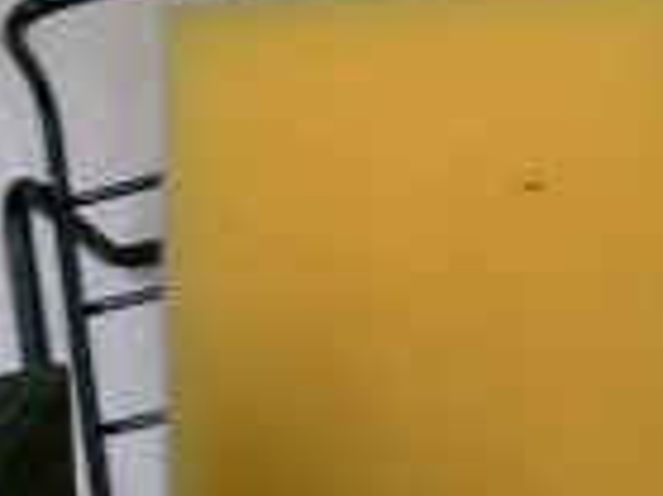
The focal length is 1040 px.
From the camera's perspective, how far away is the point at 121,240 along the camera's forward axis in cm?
19.4

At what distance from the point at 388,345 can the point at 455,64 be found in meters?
0.034

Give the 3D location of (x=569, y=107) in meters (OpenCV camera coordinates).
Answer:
(0.027, -0.016, 0.119)

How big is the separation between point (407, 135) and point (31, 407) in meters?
0.055

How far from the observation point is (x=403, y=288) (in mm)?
116

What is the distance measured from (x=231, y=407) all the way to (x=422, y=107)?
41 millimetres

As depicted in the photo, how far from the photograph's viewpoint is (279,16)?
0.413ft

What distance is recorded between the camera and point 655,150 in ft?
0.383

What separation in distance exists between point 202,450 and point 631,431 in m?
0.047

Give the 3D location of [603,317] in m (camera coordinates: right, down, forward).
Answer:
(0.030, 0.008, 0.113)

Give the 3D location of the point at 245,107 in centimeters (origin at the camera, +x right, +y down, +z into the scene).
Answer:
(-1.0, -1.6, 12.4)

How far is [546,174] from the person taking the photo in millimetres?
117

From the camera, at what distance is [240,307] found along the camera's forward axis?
118mm

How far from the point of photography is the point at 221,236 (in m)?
0.120

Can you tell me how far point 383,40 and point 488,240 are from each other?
0.088 ft

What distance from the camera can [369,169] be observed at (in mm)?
120

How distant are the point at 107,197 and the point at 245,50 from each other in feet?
0.250

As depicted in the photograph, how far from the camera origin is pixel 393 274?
0.383ft
